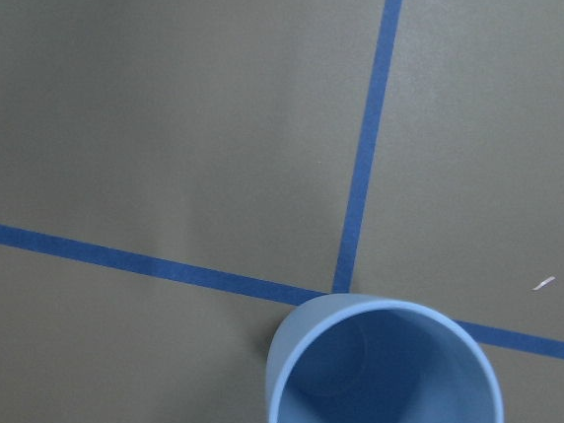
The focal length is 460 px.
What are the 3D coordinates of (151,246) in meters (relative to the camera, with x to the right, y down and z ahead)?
(-0.070, 0.019, 0.245)

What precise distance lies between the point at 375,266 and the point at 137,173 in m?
0.14

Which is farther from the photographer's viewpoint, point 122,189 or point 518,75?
point 518,75

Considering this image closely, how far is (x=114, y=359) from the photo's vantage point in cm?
24.0

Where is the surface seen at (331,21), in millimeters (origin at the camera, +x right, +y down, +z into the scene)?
(29, -110, 264)

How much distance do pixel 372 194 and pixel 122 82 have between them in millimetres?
151

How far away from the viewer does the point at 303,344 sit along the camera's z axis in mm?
144

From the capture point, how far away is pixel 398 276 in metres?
0.26

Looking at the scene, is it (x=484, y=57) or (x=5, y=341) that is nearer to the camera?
(x=5, y=341)

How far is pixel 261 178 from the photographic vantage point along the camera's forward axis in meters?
0.26

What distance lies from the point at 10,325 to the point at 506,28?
1.070 feet

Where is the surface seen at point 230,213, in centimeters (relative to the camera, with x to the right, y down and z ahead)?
(-2.8, 0.1, 25.1)

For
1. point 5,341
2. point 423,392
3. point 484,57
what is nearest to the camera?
point 423,392

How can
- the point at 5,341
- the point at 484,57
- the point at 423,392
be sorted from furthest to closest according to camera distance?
the point at 484,57, the point at 5,341, the point at 423,392

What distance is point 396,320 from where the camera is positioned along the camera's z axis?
0.22m

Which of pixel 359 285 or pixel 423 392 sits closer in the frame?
pixel 423 392

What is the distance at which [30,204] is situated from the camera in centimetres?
23.9

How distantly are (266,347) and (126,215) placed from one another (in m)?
0.10

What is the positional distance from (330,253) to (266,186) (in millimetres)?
52

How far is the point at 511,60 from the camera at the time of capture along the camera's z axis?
277mm

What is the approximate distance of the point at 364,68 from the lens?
10.45 inches

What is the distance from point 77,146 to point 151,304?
93mm

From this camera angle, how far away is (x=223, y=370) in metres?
0.25
